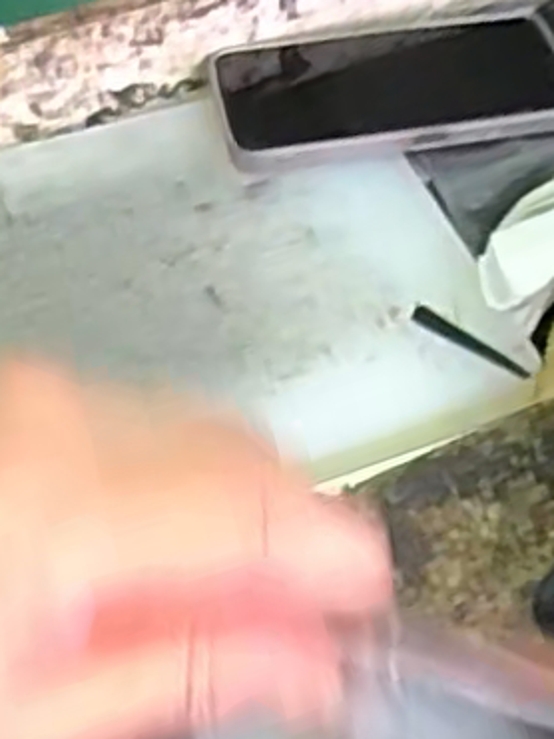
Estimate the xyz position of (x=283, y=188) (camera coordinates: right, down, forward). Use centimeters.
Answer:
(0.3, -7.9, 49.8)

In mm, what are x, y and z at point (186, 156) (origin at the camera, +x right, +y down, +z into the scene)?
(-40, -94, 504)

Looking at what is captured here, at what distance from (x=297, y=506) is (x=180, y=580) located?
0.072 ft

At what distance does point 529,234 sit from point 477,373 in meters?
0.066

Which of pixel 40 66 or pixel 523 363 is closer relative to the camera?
pixel 523 363

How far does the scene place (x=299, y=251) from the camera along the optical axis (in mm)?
477

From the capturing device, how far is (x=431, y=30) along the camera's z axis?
57.3 centimetres

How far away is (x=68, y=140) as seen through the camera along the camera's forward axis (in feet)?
1.704

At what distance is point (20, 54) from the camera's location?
0.492m

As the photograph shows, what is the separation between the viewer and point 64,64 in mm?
506

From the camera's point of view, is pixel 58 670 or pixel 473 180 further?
pixel 473 180

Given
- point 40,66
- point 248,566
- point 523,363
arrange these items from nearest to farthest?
point 248,566
point 523,363
point 40,66

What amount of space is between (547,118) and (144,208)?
0.611 ft

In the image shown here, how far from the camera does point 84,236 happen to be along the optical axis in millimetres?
485

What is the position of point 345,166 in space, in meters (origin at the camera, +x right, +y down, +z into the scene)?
(0.030, -0.090, 0.503)

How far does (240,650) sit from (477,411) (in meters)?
0.259

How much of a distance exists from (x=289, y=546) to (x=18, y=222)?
334 mm

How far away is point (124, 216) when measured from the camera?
489 mm

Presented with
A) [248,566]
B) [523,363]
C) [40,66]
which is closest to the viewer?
[248,566]

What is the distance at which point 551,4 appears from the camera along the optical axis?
0.563 meters

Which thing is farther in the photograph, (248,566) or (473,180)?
(473,180)

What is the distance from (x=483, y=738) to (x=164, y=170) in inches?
13.90

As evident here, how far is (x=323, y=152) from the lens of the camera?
0.504 m
